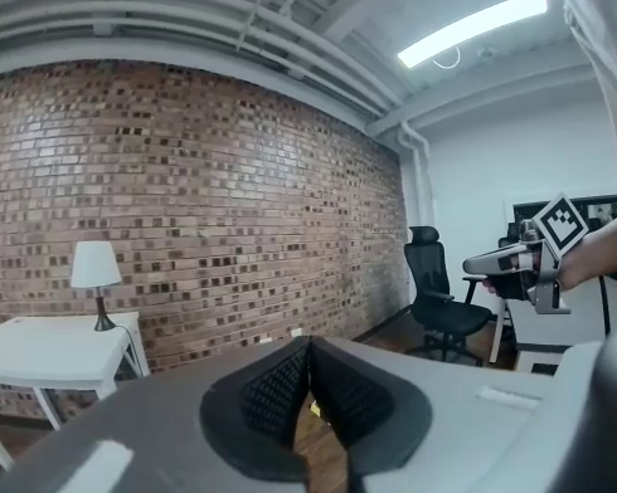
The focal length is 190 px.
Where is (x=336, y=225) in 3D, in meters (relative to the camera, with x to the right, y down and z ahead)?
(0.260, -0.191, 1.710)

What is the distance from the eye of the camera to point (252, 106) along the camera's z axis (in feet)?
4.016

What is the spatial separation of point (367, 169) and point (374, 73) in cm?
119.1

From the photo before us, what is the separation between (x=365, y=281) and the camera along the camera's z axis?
6.393 feet

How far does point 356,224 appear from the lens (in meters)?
1.891

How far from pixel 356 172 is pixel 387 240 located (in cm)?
91.1

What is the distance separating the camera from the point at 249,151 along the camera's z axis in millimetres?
1218

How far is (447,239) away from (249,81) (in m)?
2.767

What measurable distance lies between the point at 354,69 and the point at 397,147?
5.260 feet

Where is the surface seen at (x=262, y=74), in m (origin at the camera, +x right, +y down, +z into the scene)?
(-0.398, -1.489, 1.267)

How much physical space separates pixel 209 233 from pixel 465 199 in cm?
272.8

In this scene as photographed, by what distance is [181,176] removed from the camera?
0.954 m

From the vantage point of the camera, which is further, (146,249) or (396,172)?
(396,172)

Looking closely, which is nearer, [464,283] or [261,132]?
[261,132]

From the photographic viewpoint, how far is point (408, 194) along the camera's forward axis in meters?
2.583

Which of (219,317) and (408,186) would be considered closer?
(219,317)

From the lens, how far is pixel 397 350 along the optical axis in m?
1.616

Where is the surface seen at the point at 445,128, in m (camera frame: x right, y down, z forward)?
(1.849, -1.586, 1.970)

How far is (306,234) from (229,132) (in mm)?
944

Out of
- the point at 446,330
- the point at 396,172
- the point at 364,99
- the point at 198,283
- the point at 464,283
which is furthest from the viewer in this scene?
the point at 396,172

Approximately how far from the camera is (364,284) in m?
1.930

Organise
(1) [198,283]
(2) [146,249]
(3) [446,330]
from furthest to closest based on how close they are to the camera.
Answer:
(3) [446,330] → (1) [198,283] → (2) [146,249]

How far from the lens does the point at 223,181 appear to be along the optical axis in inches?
43.65
